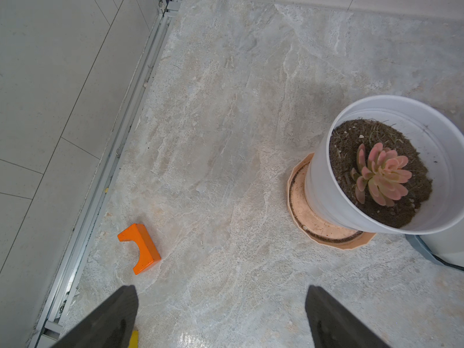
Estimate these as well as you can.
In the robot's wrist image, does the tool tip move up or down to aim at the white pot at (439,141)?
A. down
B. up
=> B
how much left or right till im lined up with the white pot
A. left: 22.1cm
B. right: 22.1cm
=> B
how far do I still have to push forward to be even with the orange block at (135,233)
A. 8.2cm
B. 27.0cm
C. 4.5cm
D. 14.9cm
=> D
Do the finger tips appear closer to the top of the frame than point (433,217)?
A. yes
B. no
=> B
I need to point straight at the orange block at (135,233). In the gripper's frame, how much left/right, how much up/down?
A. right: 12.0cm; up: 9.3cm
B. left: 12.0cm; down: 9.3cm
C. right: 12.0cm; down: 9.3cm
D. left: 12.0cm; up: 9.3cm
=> B
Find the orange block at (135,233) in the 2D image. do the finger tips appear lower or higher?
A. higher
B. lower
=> B
